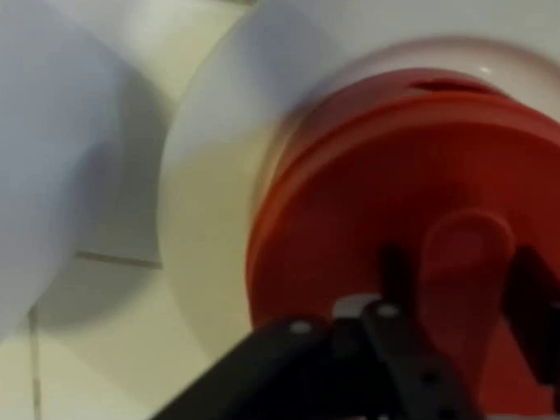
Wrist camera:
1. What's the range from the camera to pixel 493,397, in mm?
168 mm
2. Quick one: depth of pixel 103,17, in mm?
223 mm
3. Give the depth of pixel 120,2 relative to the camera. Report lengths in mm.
220 mm
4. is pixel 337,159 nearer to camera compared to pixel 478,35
yes
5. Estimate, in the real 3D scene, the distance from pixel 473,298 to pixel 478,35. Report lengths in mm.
92 mm
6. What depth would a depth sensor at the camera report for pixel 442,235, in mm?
149 mm
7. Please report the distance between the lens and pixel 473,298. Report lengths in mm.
156 mm
